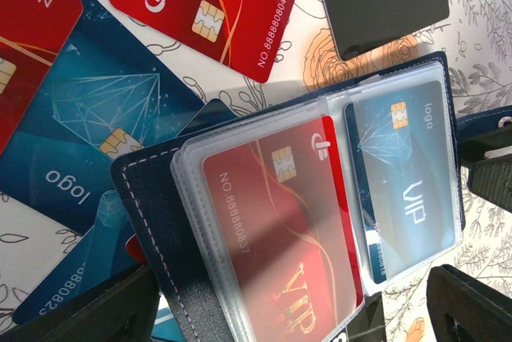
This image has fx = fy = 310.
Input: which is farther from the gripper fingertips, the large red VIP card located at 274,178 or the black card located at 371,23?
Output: black card
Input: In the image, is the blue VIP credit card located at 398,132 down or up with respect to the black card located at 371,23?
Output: down
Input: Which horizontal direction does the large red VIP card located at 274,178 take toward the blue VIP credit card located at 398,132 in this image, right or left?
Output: right
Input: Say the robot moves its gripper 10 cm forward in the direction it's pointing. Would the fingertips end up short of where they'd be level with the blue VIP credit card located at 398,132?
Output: no
